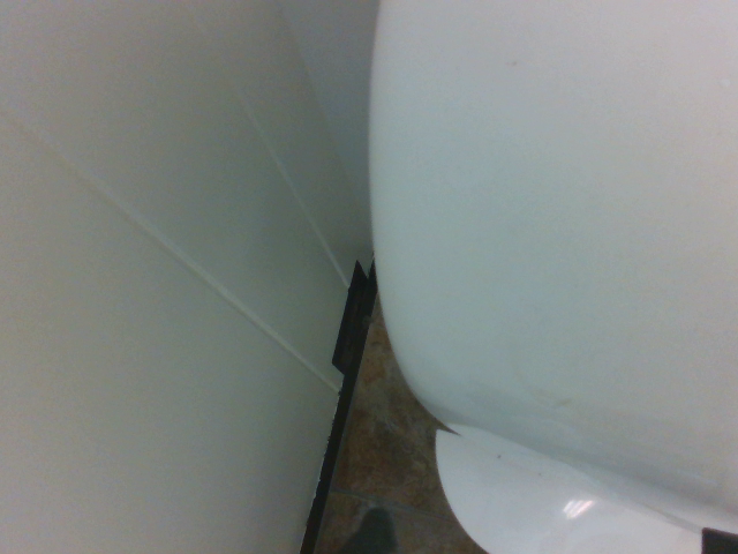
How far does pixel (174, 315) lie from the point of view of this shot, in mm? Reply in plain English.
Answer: Seen from the camera, pixel (174, 315) lies at a depth of 377mm.
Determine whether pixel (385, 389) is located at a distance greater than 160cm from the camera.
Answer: no
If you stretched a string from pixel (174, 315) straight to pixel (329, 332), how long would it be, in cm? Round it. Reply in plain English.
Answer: Measured point to point, pixel (174, 315) and pixel (329, 332) are 32cm apart.
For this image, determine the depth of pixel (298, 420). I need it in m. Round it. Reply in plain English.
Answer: Pixel (298, 420) is at a depth of 0.64m.
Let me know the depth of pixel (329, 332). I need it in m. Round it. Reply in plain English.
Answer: Along the camera's viewing axis, pixel (329, 332) is 0.69m out.
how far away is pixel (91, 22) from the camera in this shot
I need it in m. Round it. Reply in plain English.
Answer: The camera sees pixel (91, 22) at a depth of 0.27m.
